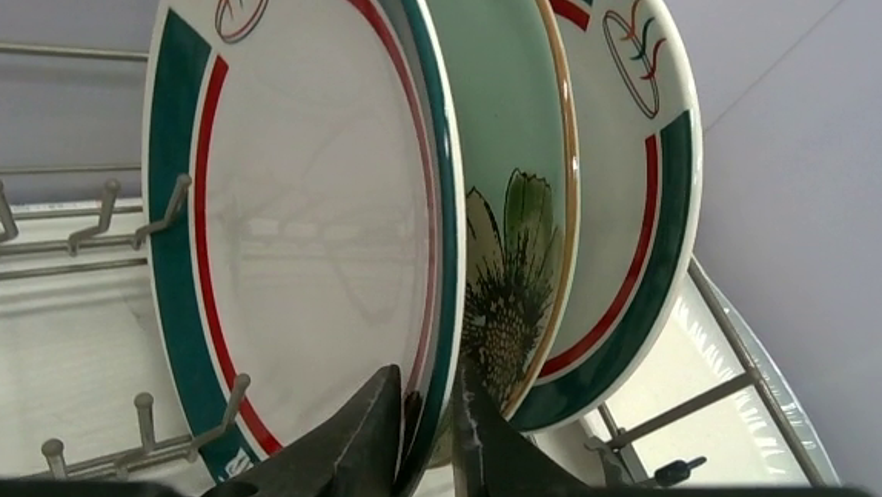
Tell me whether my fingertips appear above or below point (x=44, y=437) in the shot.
Above.
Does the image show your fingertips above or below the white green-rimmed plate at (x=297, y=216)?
Below.
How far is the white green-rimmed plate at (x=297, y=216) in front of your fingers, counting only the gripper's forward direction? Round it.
7 centimeters.
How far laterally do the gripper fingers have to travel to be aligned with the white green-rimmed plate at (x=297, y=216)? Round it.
4 centimeters left.
